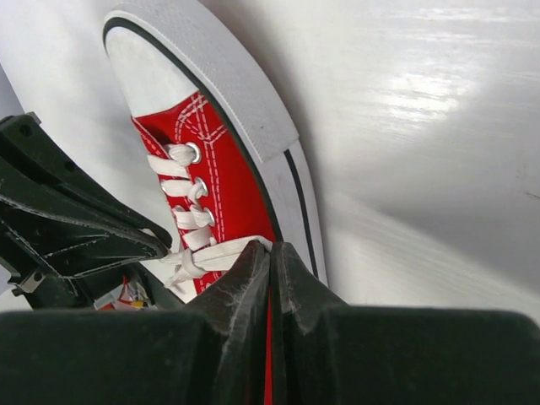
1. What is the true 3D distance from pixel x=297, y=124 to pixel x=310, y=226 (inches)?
2.0 inches.
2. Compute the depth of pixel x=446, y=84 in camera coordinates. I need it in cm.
11.2 centimetres.
